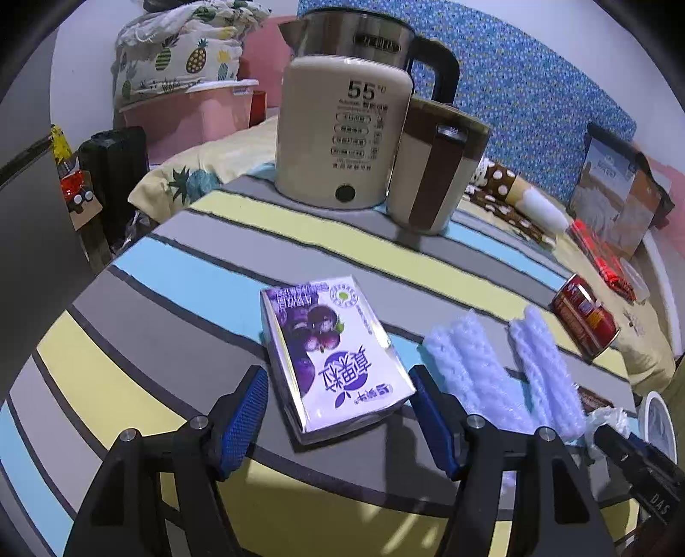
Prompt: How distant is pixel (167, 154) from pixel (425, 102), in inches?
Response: approximately 37.7 inches

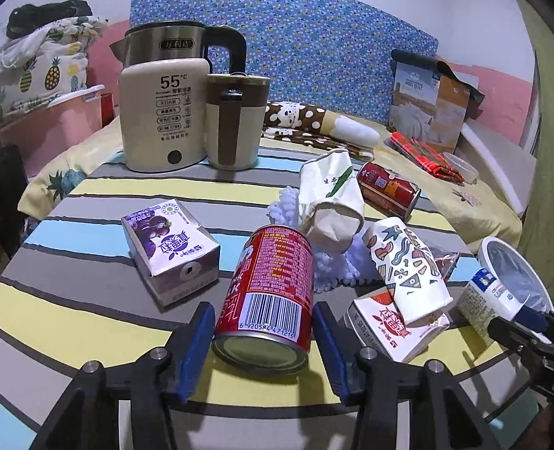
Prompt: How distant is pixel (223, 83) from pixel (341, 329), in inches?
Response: approximately 11.2 inches

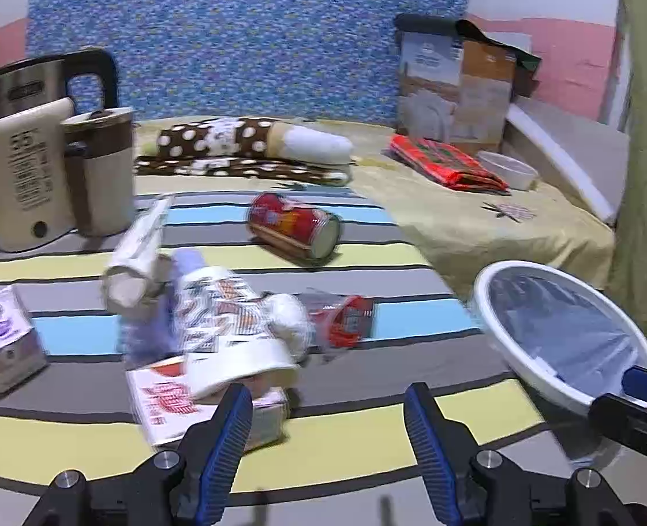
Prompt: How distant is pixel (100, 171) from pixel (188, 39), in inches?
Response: approximately 46.1 inches

